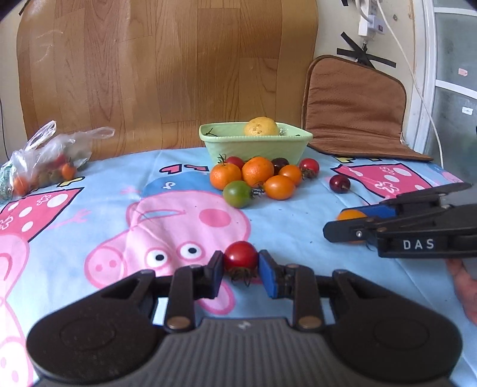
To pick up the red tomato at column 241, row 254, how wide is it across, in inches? I'd estimate 0.9 inches.
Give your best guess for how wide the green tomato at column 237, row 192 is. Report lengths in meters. It's about 0.029 meters across.
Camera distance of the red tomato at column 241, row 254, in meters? The camera is 0.142 meters from the red tomato at column 241, row 254.
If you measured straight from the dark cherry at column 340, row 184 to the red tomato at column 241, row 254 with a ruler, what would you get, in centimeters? Close to 17.8 centimeters.
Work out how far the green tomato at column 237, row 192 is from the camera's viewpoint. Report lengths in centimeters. Roughly 22.4 centimeters from the viewpoint.
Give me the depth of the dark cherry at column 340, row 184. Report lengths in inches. Close to 10.1 inches.
